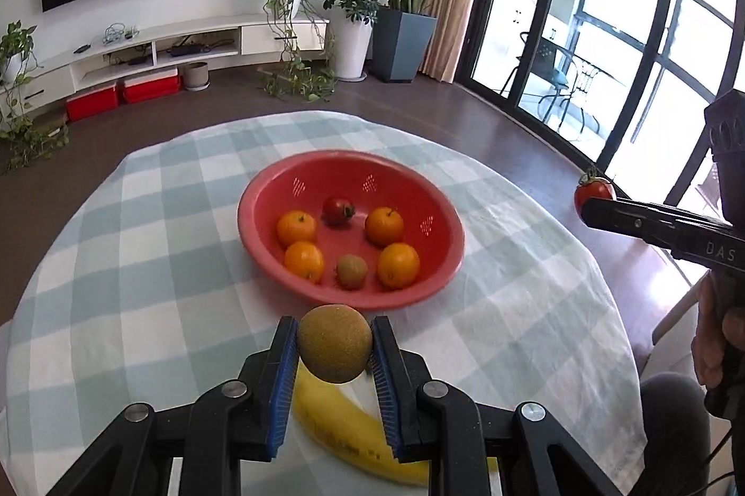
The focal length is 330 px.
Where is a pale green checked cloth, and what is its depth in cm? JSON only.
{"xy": [131, 249], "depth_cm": 28.9}
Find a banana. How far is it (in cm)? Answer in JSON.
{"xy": [343, 428], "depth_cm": 17.9}
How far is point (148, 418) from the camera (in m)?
0.063
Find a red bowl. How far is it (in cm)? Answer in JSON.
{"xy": [259, 201], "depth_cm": 28.7}
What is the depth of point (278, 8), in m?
1.538
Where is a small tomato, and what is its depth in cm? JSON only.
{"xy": [337, 211], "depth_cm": 33.3}
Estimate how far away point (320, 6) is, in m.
1.806
